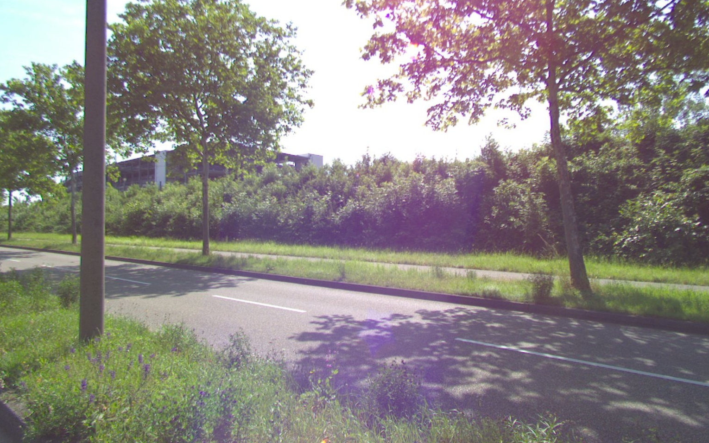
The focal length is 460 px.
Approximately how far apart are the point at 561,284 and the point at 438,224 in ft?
49.4

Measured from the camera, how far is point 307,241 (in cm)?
3025

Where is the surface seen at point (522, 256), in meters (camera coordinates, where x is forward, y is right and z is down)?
(20.59, 7.41, 1.51)

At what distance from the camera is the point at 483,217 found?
2386cm

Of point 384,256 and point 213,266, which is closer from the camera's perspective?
point 213,266

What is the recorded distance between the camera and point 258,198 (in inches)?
1621

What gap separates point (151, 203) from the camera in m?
50.3

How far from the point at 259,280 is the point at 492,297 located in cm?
707

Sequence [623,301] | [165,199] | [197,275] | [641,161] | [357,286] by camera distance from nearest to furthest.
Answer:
[623,301]
[357,286]
[197,275]
[641,161]
[165,199]

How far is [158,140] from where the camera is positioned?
70.6 ft

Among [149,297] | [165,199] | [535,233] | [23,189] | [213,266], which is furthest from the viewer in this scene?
[165,199]

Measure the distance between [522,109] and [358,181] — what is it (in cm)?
1883

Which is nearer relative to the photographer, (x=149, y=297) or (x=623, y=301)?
(x=623, y=301)

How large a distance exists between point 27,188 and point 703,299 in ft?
153

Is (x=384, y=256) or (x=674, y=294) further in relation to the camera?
(x=384, y=256)

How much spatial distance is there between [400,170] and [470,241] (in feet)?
26.1

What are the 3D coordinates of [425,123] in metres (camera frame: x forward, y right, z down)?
(12.52, 1.90, -2.56)

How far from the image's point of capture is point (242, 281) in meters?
13.6

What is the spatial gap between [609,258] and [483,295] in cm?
1214

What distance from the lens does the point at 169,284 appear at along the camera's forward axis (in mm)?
12625

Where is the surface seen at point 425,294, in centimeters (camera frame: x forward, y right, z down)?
(1027, 156, 157)

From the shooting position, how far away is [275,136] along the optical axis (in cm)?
1792

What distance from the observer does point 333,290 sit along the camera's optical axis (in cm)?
1178
